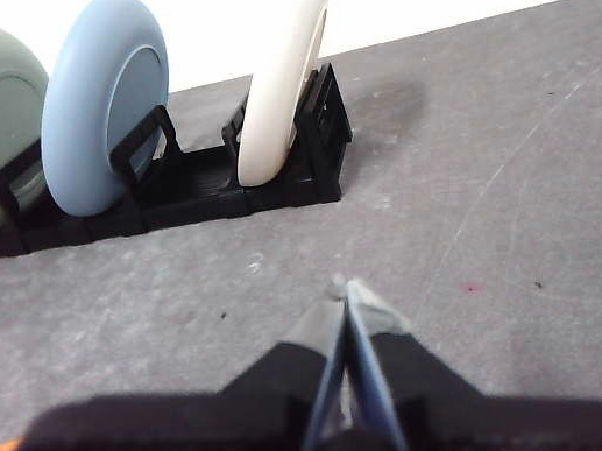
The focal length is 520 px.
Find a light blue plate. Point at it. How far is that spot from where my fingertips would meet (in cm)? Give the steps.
Where the fingertips would meet: pixel (346, 293), depth ≈ 13.4 cm
Light blue plate: pixel (111, 74), depth ≈ 40.0 cm
Forward = object depth − fingertip depth = 40.0 − 13.4 = 26.6 cm
Right of the fingertips ≈ -17.9 cm
Down from the fingertips ≈ -11.5 cm
Total distance = √(forward² + right² + down²) = √(26.6² + (-17.9)² + (-11.5)²) = 34.1 cm
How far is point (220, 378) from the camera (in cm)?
29.9
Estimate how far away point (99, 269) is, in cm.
43.3
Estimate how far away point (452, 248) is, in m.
0.338
